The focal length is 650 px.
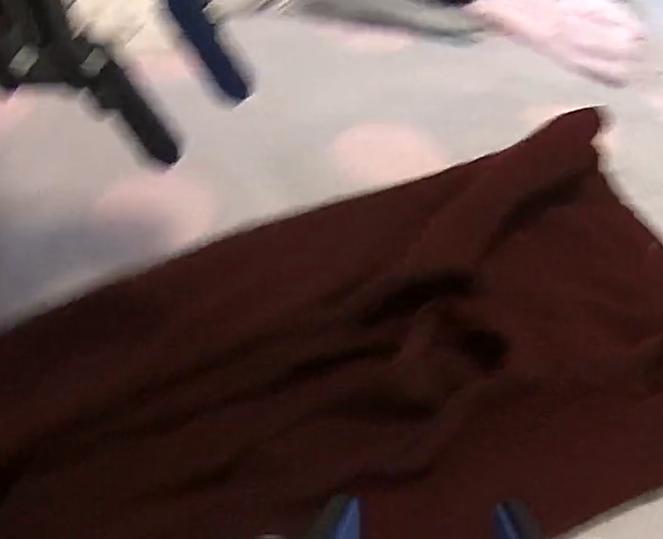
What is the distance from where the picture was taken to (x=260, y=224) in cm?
33.2

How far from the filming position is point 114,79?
22.3 centimetres

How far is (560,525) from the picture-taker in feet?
0.76

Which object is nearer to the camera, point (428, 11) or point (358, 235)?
point (358, 235)

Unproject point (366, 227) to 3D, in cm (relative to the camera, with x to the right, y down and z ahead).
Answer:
(1.8, -2.2, 33.9)

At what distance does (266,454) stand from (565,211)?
0.23m

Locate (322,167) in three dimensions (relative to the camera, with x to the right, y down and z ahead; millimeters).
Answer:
(-6, -62, 393)

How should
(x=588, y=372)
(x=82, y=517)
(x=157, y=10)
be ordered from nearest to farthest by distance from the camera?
(x=82, y=517), (x=588, y=372), (x=157, y=10)

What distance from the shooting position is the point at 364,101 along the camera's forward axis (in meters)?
0.45

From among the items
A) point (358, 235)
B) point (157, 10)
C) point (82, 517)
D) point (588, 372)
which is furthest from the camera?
point (157, 10)

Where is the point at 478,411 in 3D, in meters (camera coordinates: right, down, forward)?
(0.062, 0.059, 0.265)

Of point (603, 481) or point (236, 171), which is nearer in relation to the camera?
point (603, 481)

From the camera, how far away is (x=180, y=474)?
0.24 m

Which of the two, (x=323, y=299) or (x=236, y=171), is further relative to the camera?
(x=236, y=171)

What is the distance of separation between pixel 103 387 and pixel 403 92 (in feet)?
1.01

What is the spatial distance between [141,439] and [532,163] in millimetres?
267

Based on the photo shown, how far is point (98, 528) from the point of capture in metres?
0.22

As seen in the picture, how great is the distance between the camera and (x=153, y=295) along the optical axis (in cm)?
29.3

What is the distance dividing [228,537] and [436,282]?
0.15 m

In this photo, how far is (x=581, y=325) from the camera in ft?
1.01

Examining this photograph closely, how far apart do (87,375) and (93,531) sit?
6.8 cm

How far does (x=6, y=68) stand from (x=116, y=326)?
0.13 m

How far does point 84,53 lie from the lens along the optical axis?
8.48 inches
